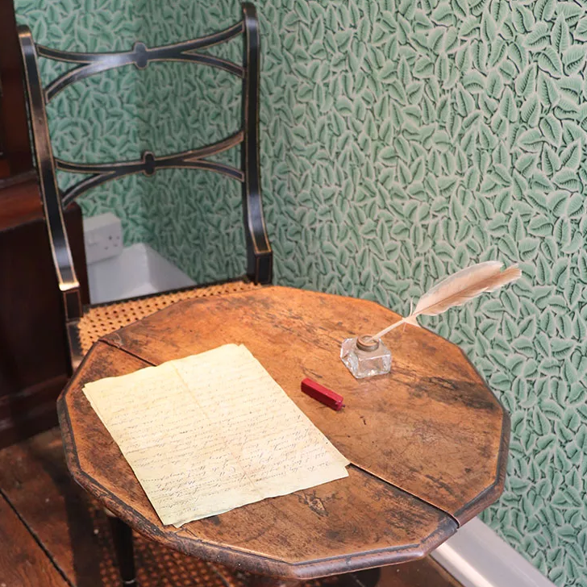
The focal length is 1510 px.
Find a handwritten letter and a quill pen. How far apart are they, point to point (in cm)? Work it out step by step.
Handwritten letter: pixel (213, 435), depth ≈ 164.8 cm
Quill pen: pixel (458, 291), depth ≈ 170.5 cm
Difference across the image ≈ 32.3 cm
Depth difference = 170.5 − 164.8 = 5.7 cm
Total distance = √(difference across the image² + depth difference²) = √(32.3² + 5.7²) = 32.8 cm
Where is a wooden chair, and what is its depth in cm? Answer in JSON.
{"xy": [149, 163], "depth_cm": 200.0}
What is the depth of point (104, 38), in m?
2.397
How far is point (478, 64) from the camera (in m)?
1.828
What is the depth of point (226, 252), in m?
2.474
